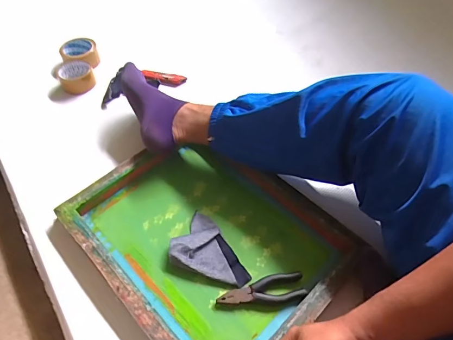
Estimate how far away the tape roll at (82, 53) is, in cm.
95.5
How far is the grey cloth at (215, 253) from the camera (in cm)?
63.3
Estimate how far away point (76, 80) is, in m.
0.879
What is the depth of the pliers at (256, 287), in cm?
59.4
